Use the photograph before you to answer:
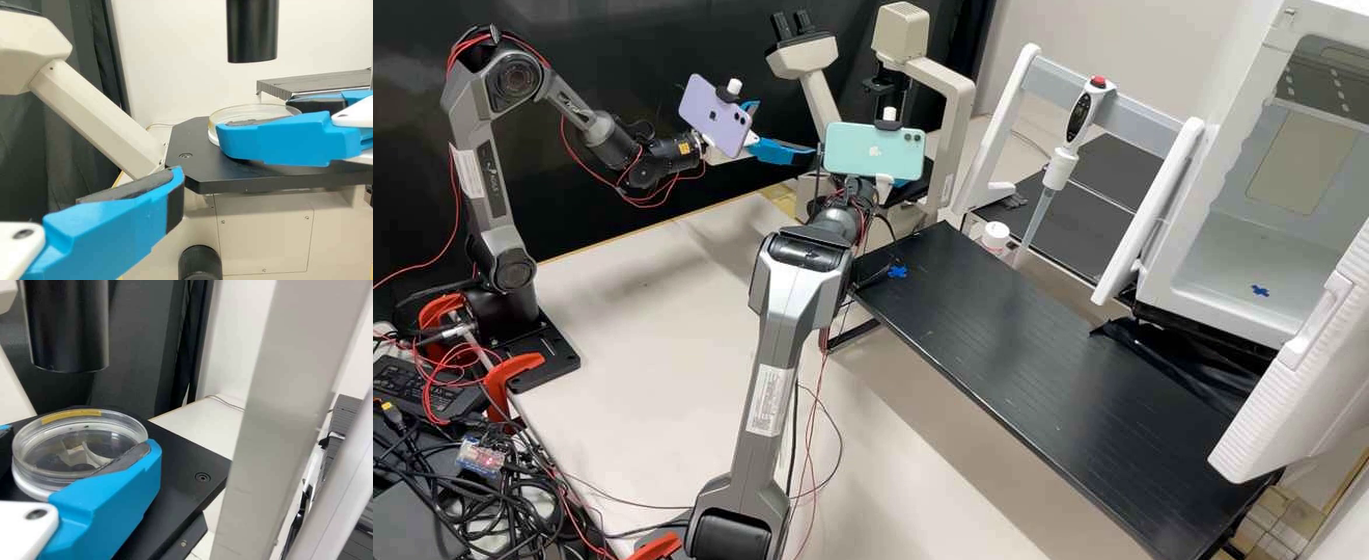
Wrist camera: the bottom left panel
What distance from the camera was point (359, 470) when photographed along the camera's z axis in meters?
0.142
